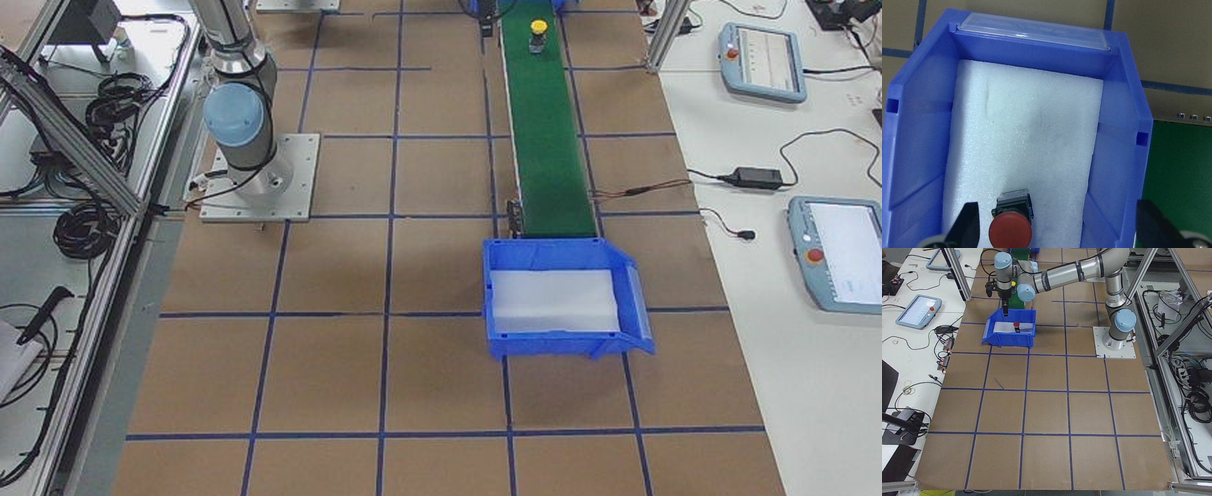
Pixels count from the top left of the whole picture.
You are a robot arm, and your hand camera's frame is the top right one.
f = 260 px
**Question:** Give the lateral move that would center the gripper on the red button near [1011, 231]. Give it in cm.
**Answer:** 3.4 centimeters to the left

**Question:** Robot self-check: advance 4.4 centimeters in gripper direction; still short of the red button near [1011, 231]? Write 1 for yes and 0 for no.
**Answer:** 1

